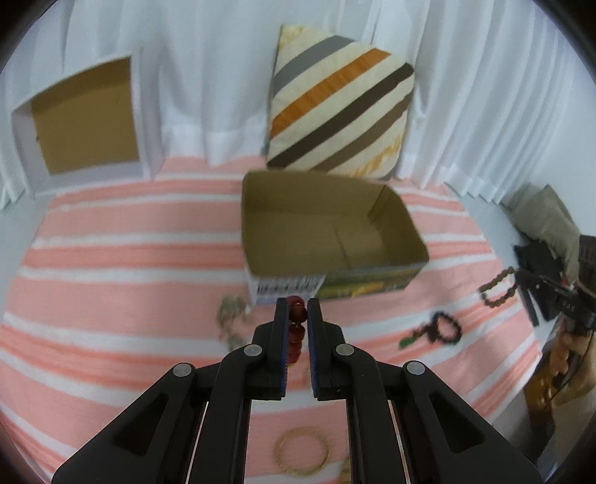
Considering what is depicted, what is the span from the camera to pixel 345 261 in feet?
1.315

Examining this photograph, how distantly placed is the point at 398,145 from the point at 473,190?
22.91 inches

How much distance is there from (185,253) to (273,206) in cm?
18.5

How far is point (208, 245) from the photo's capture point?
368mm

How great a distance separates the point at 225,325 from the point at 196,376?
0.794 feet

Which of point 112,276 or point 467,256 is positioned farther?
point 467,256

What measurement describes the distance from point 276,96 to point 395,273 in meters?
0.445

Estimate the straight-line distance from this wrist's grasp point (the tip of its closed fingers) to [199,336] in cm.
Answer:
20.6

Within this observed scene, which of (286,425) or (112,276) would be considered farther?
(112,276)

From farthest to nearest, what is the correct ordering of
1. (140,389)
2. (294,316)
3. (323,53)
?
1. (323,53)
2. (140,389)
3. (294,316)

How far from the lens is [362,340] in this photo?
311mm

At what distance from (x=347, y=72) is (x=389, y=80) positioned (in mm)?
126

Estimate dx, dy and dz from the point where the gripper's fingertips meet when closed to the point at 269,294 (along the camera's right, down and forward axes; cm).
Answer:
(-3.3, 2.7, 15.7)

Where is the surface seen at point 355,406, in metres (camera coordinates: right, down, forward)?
(0.016, 0.042, 0.048)

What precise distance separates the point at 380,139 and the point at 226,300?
0.526 m

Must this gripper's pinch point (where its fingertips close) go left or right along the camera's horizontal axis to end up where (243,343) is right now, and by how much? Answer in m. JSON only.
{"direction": "left", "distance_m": 0.068}

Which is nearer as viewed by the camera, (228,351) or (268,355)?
(268,355)

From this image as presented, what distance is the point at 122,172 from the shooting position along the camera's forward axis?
17.20 inches

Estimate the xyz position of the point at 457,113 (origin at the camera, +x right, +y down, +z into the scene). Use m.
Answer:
(0.476, -0.390, 0.469)

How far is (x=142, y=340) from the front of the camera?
24.1cm

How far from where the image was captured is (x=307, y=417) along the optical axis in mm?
226

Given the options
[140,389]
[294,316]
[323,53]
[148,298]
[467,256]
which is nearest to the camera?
[294,316]

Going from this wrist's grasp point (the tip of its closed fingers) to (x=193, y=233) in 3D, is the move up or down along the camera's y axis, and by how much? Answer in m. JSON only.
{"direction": "up", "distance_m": 0.056}

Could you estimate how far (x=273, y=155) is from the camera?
1.764 ft

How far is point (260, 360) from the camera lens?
0.070 m

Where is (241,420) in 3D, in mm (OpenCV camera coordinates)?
(-14, 44, 45)

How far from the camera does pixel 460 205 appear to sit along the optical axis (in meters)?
0.698
